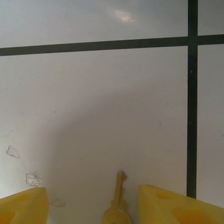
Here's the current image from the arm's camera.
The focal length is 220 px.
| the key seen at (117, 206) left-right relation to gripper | right |
